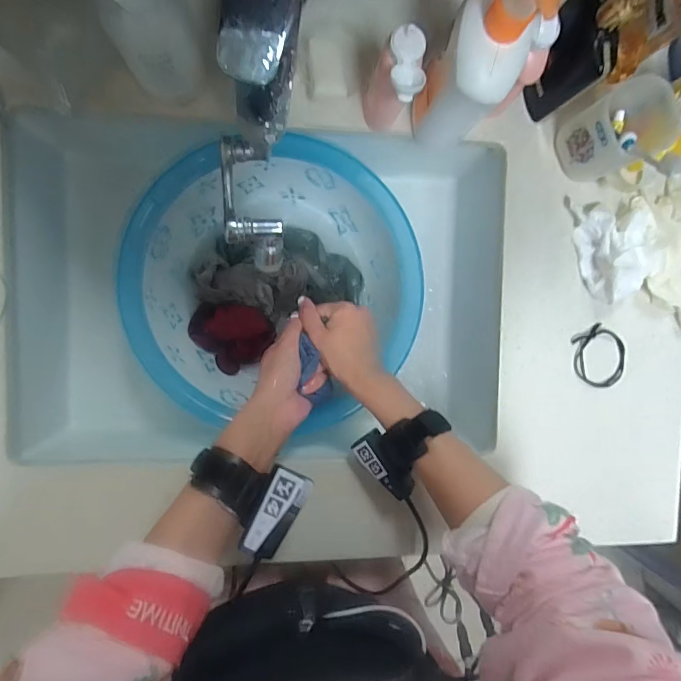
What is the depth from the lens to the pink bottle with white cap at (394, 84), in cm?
40.1
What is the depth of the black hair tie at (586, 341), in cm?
50.0
